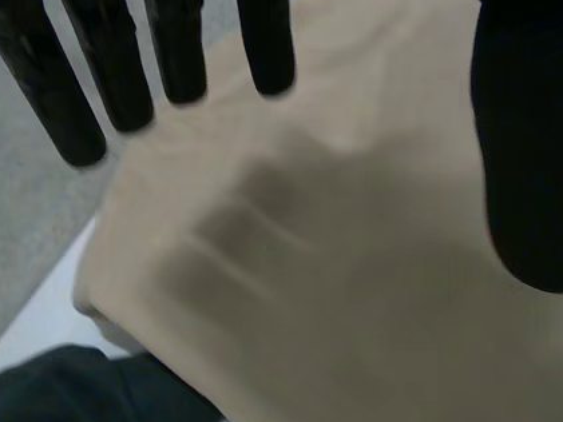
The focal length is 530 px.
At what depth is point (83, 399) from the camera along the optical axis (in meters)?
0.191

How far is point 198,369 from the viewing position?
0.647 ft

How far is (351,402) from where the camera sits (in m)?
0.163

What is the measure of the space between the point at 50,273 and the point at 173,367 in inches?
14.70

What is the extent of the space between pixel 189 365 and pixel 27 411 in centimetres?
6.0

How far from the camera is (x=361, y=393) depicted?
163mm

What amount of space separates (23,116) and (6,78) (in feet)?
0.126

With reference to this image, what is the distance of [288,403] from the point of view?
0.175m

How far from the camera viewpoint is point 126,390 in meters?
0.190

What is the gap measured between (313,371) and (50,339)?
284 mm

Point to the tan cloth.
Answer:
(373, 357)

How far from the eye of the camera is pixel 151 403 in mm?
187

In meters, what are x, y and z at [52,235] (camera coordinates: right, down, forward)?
(-0.231, 0.025, 0.523)

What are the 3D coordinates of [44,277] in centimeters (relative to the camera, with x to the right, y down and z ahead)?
(-23.9, 6.7, 51.9)

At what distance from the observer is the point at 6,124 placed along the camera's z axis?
19.66 inches
